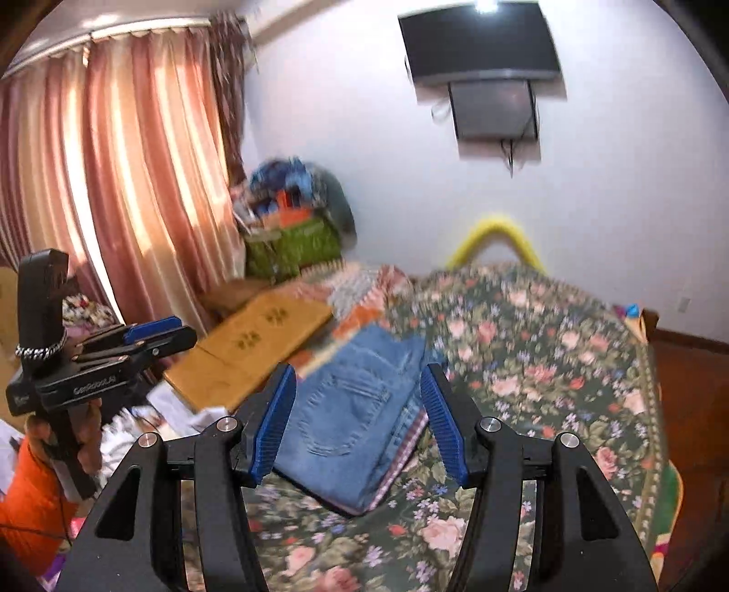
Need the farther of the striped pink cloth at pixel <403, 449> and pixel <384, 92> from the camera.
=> Pixel <384, 92>
